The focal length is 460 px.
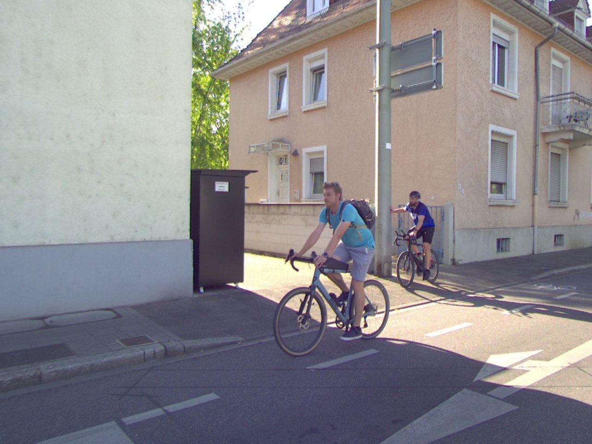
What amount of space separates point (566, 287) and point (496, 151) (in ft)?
18.6

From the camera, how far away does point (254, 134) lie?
19396 mm

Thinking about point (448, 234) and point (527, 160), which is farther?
point (527, 160)

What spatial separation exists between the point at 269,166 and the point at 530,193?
9.61m

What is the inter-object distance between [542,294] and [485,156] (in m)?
5.52

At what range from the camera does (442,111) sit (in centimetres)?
1230

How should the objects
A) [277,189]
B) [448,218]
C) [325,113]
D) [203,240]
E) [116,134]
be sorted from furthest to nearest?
1. [277,189]
2. [325,113]
3. [448,218]
4. [203,240]
5. [116,134]

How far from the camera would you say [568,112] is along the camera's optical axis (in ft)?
54.6

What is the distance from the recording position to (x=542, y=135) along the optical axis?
15.1m

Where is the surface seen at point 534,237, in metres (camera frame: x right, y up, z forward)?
(7.77, -0.49, 14.80)

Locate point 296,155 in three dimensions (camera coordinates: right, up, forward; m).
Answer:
(0.01, 2.43, 17.19)

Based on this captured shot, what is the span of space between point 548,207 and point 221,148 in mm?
20634

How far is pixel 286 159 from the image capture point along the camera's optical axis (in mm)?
18312

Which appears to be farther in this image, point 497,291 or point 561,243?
point 561,243

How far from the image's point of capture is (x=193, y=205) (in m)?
7.66

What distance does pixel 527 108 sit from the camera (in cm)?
1443

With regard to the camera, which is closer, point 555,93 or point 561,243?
point 555,93

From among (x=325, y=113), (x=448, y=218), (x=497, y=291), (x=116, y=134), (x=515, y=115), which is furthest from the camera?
(x=325, y=113)

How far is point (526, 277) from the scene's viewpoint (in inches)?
409

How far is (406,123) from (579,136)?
26.0 ft

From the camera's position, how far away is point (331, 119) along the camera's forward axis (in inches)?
617

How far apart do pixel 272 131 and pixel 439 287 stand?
11.3m

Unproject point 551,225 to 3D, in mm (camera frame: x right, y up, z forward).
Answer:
(8868, -118, 15702)
